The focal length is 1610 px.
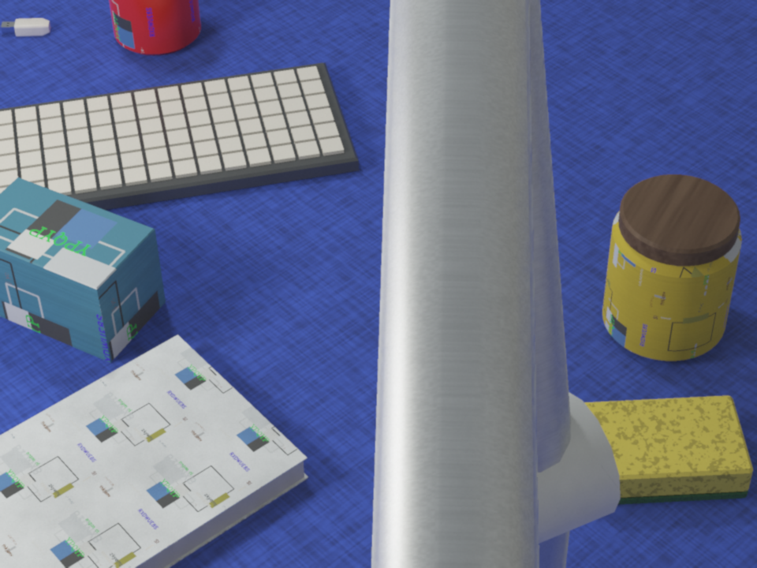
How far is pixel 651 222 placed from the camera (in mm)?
1043

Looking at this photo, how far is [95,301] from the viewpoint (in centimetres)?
106.2

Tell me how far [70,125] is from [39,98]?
0.230ft

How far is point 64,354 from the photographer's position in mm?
1108

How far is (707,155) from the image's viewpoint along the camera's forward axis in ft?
4.115

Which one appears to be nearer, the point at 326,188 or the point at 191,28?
the point at 326,188

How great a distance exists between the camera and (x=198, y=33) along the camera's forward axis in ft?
4.486

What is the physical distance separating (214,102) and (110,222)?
8.54 inches

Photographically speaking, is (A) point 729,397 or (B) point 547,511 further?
(A) point 729,397

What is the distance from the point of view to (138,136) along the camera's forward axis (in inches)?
49.47

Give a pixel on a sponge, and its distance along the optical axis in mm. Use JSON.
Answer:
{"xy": [676, 448], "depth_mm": 1005}

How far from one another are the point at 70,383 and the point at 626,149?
47.0cm

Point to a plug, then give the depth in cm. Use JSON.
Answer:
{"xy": [27, 27], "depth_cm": 137.2}

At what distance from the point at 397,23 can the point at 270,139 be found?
0.689 metres

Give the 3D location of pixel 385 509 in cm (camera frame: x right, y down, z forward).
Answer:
(0.2, 6.7, 48.0)

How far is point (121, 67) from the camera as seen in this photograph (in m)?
1.347

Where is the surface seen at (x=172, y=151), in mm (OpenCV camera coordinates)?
(-159, -102, 1239)

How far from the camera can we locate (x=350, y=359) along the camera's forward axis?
3.614ft

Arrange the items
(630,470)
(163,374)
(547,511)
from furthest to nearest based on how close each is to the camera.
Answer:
(163,374), (630,470), (547,511)
